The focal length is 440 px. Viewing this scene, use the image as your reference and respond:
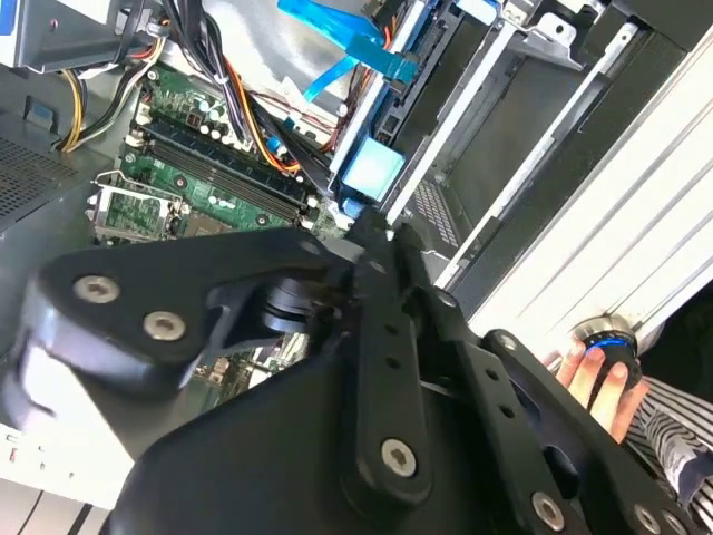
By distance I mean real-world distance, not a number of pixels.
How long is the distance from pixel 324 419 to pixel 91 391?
0.037 metres

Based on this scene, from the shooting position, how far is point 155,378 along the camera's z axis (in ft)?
0.223

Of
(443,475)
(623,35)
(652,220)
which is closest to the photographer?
(443,475)

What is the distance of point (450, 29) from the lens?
0.637ft

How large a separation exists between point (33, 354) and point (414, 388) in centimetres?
6.3

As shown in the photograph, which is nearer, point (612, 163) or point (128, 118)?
point (128, 118)

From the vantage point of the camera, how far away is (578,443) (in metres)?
0.097

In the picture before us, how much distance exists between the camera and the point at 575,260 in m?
0.426

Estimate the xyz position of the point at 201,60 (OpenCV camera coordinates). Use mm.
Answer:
(-96, -127, 274)

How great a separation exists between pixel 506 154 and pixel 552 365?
0.289 metres

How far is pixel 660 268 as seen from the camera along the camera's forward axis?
1.401ft

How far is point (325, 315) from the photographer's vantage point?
113 millimetres

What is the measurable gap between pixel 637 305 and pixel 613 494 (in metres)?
0.438

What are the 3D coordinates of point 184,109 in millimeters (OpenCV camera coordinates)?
(-134, -121, 344)

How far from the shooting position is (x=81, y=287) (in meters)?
0.072

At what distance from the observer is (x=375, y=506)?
61mm

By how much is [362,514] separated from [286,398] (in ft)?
0.073

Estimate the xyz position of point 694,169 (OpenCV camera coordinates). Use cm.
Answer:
(29.4, -8.2, 37.8)

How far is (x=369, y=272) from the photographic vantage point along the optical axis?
0.388 feet

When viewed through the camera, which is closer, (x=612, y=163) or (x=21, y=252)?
(x=21, y=252)

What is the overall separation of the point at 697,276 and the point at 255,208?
0.432m

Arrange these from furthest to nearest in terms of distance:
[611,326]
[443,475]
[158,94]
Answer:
[611,326], [158,94], [443,475]

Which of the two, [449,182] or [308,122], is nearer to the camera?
[308,122]
